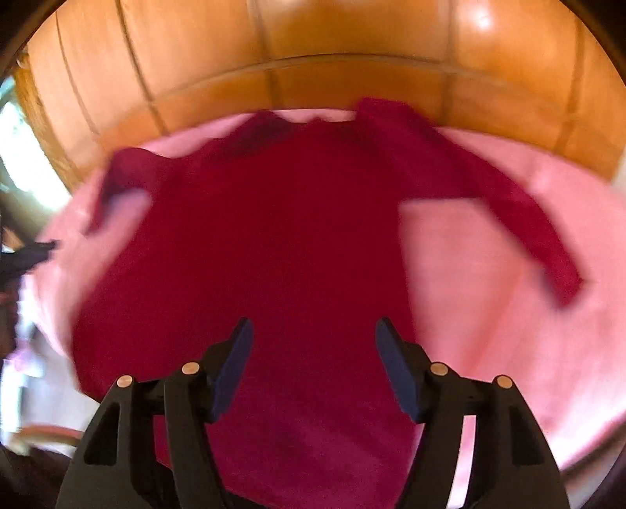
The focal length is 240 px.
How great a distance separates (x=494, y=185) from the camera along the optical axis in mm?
249

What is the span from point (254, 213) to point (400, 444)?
0.859 feet

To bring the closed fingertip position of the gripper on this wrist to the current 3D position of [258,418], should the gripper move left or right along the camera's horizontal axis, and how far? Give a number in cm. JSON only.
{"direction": "left", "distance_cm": 4.1}

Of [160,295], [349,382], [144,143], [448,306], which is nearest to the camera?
[349,382]

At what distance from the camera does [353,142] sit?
1.015ft

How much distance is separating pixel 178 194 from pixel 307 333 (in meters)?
0.29

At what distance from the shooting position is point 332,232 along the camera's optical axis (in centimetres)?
23.6

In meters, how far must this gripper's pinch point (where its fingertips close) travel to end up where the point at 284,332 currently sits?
0.06

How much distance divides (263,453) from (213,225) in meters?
0.24

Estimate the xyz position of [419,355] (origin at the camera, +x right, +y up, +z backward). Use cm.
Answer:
(4.1, -3.6, -8.2)

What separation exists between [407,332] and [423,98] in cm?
50.2

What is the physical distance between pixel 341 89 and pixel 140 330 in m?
0.56

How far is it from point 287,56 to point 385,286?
1.662 feet

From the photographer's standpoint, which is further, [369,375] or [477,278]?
[477,278]

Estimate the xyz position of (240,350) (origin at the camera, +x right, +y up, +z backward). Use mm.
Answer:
(-31, -38, -94)

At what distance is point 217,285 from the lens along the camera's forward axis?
0.22 m

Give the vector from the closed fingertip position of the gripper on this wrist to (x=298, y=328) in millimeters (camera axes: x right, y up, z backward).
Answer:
(-12, -17, -56)

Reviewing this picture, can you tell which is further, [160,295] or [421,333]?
[160,295]

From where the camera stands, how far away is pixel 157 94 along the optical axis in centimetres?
44.9

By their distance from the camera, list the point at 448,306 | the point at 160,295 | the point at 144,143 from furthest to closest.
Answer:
1. the point at 144,143
2. the point at 160,295
3. the point at 448,306

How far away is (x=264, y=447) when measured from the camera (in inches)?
5.19

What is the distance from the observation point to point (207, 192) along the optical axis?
0.987 feet

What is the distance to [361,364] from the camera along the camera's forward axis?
163mm

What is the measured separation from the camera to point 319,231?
23.8cm

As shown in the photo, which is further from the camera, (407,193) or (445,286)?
(407,193)

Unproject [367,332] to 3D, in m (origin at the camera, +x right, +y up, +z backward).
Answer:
(0.042, -0.055, -0.177)

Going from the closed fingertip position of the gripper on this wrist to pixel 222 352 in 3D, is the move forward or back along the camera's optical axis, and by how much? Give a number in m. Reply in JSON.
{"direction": "back", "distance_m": 0.045}
